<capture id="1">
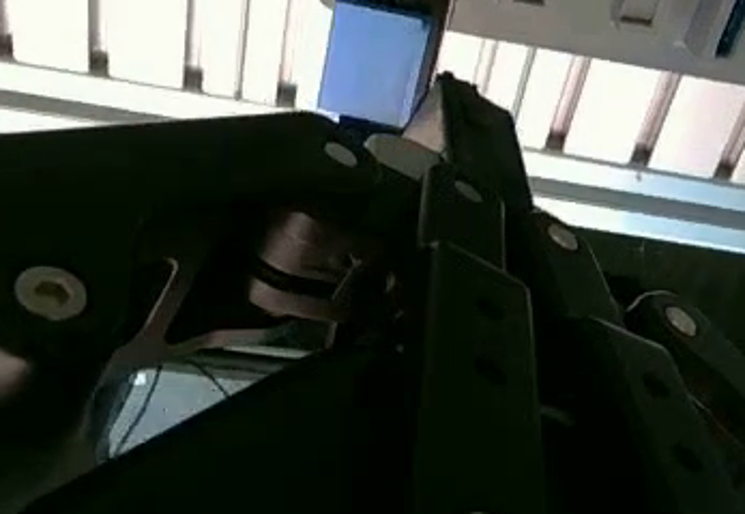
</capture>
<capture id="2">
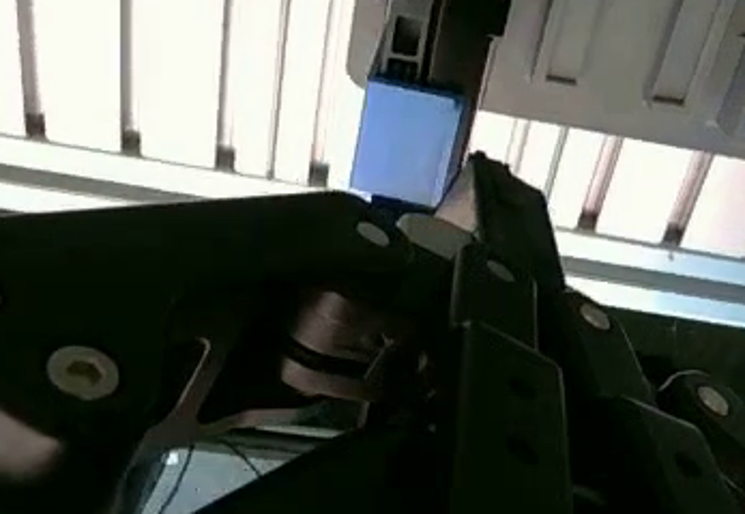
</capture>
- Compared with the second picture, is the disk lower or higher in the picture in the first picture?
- Higher
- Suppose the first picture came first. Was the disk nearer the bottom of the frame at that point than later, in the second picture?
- No
